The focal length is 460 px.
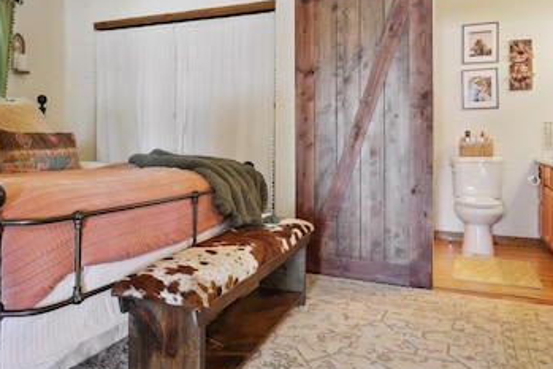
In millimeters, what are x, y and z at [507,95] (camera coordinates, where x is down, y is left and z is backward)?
(-871, -2155, -4798)

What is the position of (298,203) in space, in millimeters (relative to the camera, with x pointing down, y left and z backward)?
(132, -143, -3569)

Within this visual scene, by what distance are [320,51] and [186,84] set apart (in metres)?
1.18

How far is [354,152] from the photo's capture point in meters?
3.43

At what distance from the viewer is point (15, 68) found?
360cm

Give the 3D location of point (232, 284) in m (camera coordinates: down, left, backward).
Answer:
(0.37, 0.18, -1.79)

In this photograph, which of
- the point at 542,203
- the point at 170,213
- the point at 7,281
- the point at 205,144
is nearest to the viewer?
the point at 7,281

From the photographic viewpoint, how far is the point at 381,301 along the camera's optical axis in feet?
9.87

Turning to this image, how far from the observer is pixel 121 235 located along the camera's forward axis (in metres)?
1.71

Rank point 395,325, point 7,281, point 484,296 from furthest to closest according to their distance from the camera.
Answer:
1. point 484,296
2. point 395,325
3. point 7,281

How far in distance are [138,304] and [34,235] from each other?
42 centimetres

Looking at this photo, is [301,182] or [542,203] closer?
[301,182]

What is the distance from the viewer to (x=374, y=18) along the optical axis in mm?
3313

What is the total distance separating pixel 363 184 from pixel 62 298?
2390 mm

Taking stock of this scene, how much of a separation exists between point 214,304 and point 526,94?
423 centimetres

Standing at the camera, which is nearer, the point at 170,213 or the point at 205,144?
the point at 170,213

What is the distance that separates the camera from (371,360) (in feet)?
7.14

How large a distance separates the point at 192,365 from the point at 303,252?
4.61 feet

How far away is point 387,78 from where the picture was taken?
3.33m

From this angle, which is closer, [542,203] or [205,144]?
[205,144]

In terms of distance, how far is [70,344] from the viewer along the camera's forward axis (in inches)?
59.9

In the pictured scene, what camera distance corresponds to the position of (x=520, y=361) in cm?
226

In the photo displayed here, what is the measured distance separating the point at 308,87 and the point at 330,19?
0.52 metres
